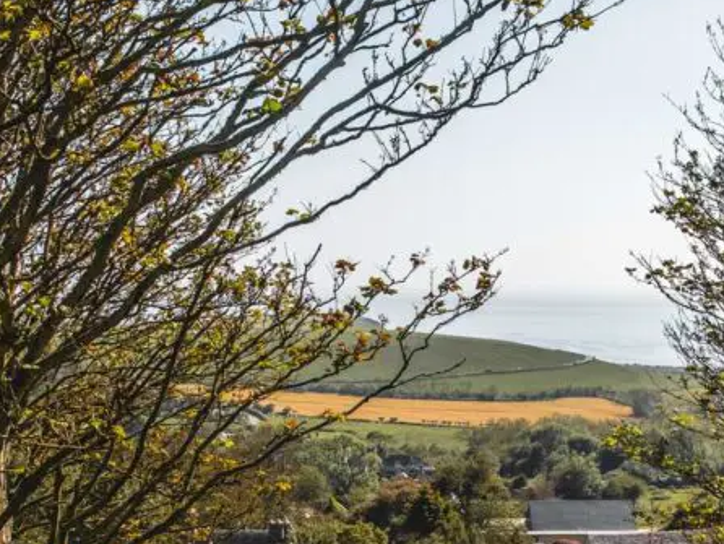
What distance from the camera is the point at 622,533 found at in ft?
253

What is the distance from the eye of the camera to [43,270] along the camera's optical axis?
11.4 metres

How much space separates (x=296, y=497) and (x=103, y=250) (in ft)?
233

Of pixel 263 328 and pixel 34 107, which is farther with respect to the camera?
pixel 263 328

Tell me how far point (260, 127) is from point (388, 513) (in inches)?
2783

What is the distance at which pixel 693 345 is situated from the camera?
17.8 m

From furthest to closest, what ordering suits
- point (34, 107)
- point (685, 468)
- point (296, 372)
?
point (685, 468) → point (296, 372) → point (34, 107)

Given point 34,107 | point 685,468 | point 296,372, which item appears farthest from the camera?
point 685,468

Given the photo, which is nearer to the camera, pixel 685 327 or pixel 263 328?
pixel 263 328

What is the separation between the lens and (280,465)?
55636 millimetres

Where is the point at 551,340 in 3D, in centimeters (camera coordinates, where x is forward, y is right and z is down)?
(1968, 382, 140)

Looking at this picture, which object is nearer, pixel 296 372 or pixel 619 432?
pixel 296 372

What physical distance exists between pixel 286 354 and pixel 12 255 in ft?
9.00

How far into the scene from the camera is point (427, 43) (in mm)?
8280

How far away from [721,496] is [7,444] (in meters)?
11.5

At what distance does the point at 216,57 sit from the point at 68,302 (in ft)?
8.52

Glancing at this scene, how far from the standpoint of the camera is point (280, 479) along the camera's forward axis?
1244 centimetres

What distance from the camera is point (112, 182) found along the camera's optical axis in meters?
12.3

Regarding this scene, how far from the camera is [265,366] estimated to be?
10121 mm

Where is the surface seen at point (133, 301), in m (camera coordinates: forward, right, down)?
(9.15, -2.07, 0.29)

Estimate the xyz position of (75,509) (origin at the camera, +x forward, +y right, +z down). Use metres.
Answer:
(10.27, -2.99, 2.49)

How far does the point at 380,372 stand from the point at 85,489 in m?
3.22

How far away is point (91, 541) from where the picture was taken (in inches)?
434
